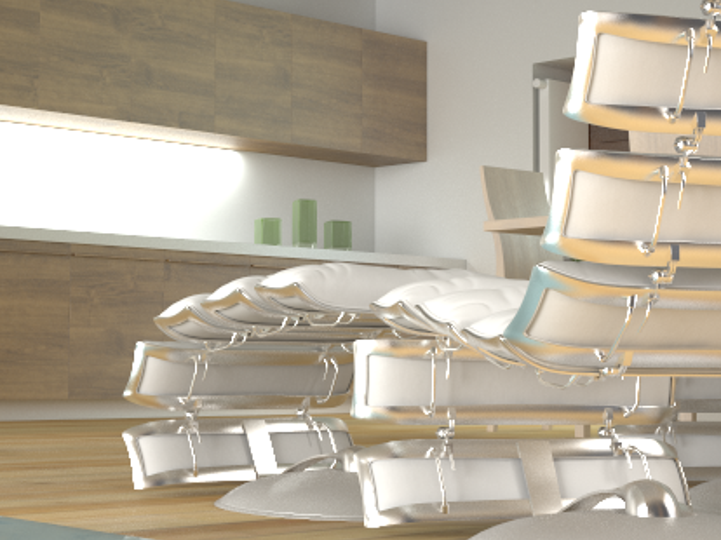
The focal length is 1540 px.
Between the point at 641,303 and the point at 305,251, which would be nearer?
the point at 641,303

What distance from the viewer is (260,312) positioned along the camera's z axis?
274 cm

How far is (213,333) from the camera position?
2916 mm

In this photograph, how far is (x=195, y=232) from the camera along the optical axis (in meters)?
7.79

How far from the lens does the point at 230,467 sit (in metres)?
3.05

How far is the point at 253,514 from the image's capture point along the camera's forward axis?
266 centimetres

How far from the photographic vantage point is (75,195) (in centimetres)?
724

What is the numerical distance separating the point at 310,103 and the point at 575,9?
1391mm

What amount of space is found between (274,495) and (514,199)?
3.56 m

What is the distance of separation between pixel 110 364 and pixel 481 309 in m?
4.61

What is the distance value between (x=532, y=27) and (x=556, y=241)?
6.36m

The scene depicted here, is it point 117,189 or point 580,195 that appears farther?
point 117,189

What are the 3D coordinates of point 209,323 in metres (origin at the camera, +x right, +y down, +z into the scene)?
(-0.28, 0.10, 2.85)

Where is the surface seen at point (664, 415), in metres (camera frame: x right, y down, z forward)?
(0.49, 0.24, 2.60)

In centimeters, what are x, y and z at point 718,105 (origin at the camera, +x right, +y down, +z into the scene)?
(41, -19, 185)

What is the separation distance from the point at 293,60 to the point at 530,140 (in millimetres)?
1283

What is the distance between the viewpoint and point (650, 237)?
1.88 m

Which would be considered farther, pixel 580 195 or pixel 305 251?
pixel 305 251

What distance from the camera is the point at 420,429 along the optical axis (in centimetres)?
605

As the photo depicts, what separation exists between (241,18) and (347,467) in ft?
16.4

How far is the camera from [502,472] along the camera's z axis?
2.44m
